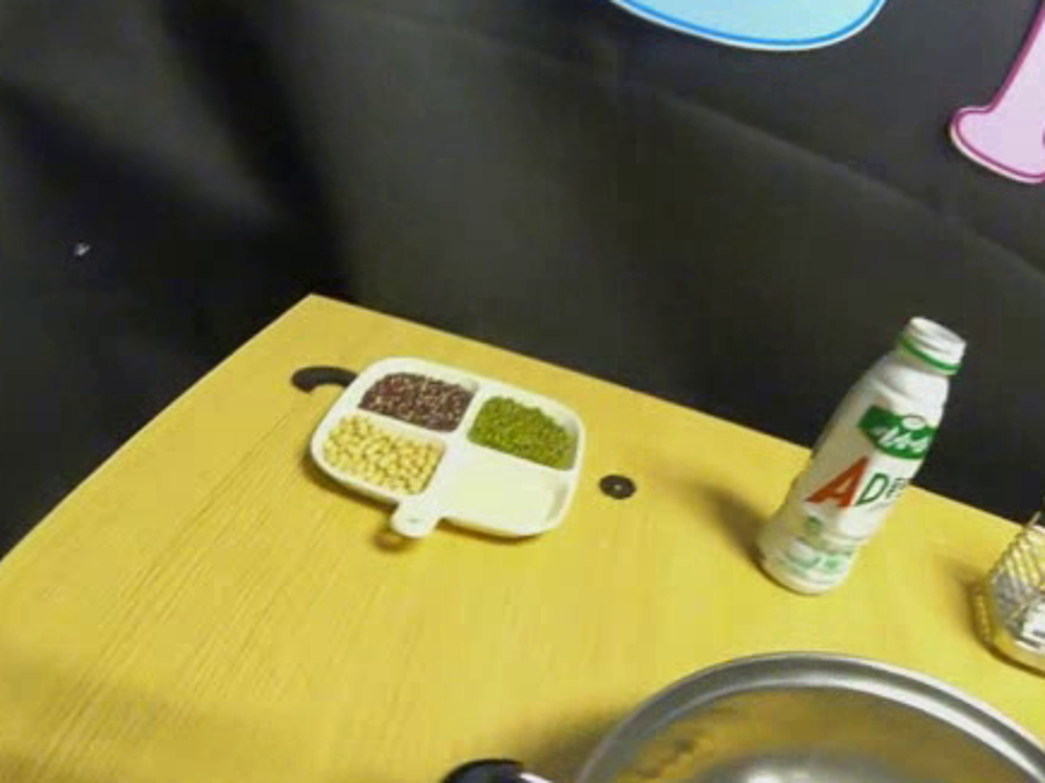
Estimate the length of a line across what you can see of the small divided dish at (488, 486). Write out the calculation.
True size ≈ 16.2 cm
Opposite edges: (323, 419), (574, 494)
Apparent size = √((574 - 323)² + (494 - 419)²) = 262 px
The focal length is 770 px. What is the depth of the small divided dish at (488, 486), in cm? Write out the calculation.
Distance = focal length · true size / apparent size = 770 · 16.2 / 262 = 47.6 cm
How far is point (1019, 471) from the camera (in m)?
0.751
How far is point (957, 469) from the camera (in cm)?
75.4
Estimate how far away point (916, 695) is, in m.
0.315
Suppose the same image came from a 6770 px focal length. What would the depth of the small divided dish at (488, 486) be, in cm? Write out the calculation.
Distance = focal length · true size / apparent size = 6770 · 16.2 / 262 = 418.6 cm
